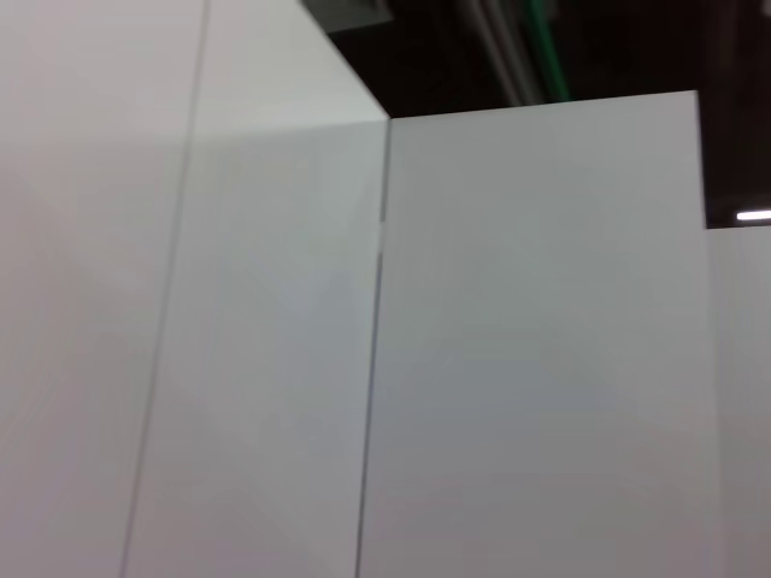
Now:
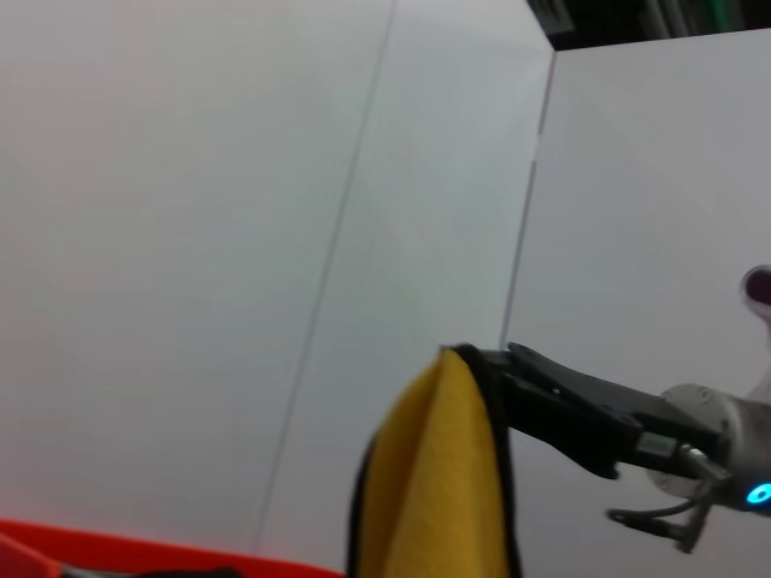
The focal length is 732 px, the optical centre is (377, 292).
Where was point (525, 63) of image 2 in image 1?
[359, 143]
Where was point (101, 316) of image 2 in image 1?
out of view
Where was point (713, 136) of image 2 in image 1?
[571, 224]
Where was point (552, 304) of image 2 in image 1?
[418, 431]
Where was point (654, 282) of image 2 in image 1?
[527, 400]
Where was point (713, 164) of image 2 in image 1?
[574, 257]
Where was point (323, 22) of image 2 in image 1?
[89, 203]
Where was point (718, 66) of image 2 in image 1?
[568, 140]
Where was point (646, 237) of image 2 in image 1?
[512, 346]
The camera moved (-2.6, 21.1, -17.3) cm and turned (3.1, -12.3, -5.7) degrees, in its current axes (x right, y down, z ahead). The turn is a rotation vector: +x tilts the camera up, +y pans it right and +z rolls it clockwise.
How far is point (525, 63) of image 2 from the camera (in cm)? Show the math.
In image 1: (359, 143)
Lens distortion: small
Without the rotation = (359, 143) rotated by (-3.1, 12.3, 5.7) degrees = (530, 188)
Shift in y = 188 - 63 = 125 px
Pixels from centre = 188 - 292 = -104 px
Depth = (focal length · move down - pixels from centre · move ahead) / shift = (732 · 21.1 - (-104) · (-17.3)) / 125 = (15445.2 - 1799.2) / 125 = 13646 / 125 = 109.2 cm
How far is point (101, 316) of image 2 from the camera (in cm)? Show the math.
In image 1: out of view, so can't triangulate
Depth ≈ 51.0 cm
